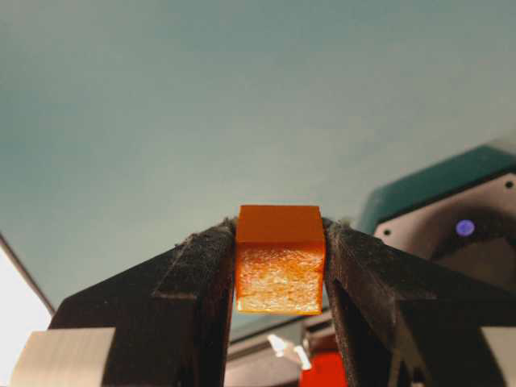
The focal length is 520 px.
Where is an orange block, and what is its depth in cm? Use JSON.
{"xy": [280, 270], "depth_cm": 13.2}
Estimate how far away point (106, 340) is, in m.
0.078
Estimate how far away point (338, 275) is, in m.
0.133
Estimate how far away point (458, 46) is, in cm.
32.4
